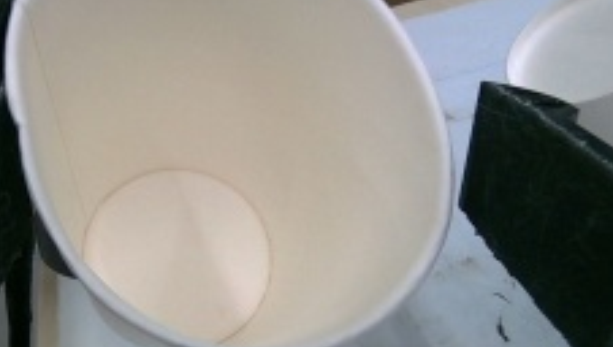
1. From the camera's point of view, is pixel <88, 23> or pixel <530, 31> farther away?
pixel <530, 31>
2. What's the distance from my viewpoint to pixel <364, 345>?
10.9 inches
3. What's the range from the camera to pixel <454, 55>?
20.4 inches
